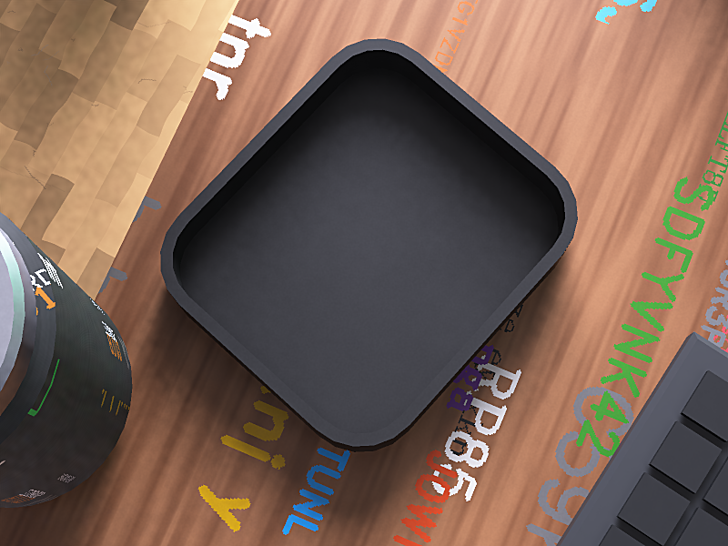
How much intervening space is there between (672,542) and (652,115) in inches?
5.65

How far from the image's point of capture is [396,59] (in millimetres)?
435

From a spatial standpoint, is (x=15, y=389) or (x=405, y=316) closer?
(x=15, y=389)

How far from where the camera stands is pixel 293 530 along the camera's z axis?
0.41 metres

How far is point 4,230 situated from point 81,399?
5.7 cm

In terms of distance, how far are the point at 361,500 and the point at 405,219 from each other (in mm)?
93

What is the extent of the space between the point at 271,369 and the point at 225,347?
0.02 meters

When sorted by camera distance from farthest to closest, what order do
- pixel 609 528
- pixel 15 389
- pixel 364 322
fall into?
pixel 364 322 → pixel 609 528 → pixel 15 389

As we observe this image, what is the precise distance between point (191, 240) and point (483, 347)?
10.2cm

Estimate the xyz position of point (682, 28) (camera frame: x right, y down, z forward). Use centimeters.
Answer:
(11.0, -8.4, 45.2)

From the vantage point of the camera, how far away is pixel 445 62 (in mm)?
450

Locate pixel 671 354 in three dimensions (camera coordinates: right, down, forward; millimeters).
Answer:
(100, 27, 426)

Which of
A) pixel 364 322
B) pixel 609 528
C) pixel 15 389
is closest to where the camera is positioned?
pixel 15 389

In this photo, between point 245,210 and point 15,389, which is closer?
point 15,389

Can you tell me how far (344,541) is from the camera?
1.358ft

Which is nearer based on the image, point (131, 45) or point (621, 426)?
point (621, 426)

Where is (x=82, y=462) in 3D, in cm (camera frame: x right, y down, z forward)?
(-8.4, 5.7, 39.2)

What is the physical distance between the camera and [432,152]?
0.44m

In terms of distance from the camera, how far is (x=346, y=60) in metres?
0.43

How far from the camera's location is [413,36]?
452mm

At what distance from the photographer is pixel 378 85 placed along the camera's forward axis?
44.5 cm

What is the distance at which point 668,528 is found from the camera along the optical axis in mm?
397

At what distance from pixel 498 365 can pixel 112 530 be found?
0.441 ft
